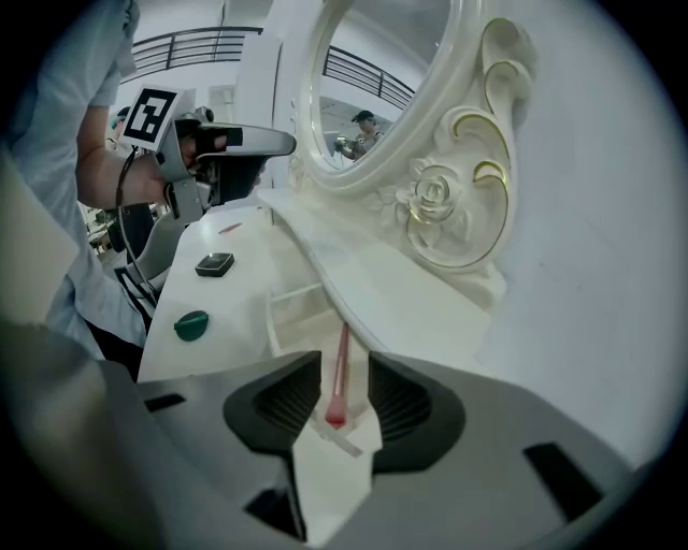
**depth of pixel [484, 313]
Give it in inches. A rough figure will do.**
The camera is 6in from pixel [484, 313].

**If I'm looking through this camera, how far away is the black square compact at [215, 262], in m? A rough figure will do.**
Close to 0.28m.

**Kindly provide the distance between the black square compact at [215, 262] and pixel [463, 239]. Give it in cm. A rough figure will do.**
Estimated: 41cm.

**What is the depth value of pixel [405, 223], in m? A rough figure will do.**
It's roughly 0.21m from the lens.

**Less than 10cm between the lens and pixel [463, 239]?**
no

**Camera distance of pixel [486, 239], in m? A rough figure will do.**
0.13m.

